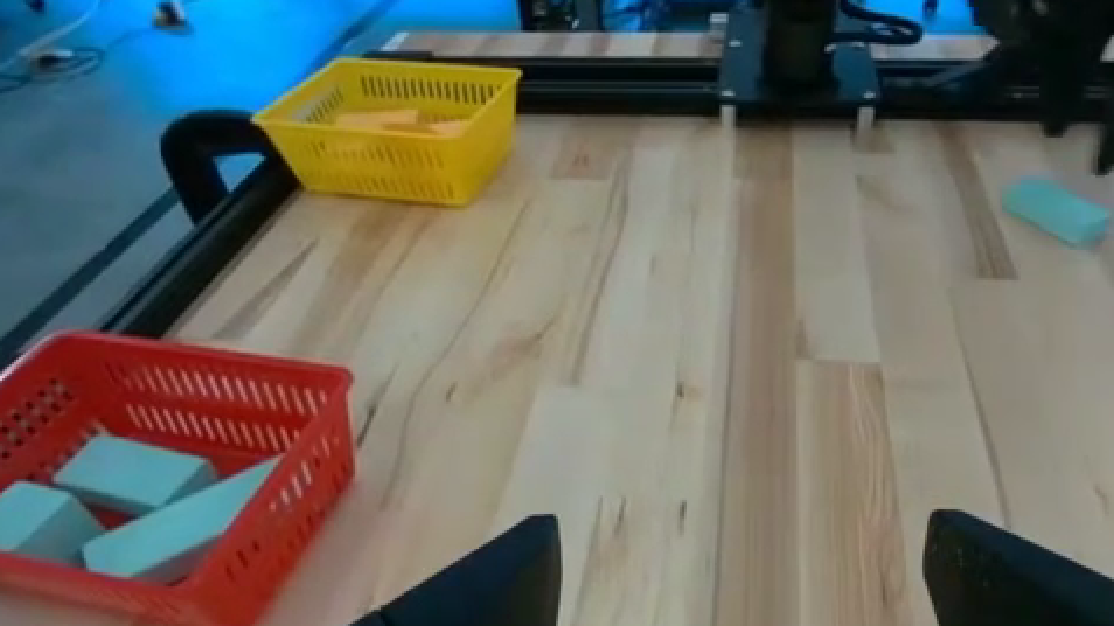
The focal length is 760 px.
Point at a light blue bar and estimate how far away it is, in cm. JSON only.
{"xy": [1059, 211], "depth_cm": 48.4}
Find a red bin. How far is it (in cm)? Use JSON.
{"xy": [141, 477], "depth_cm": 33.0}
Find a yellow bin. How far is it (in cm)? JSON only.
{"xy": [388, 124], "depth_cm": 51.7}
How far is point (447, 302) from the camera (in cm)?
44.5
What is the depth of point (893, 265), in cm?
46.0
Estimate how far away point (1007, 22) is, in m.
0.400
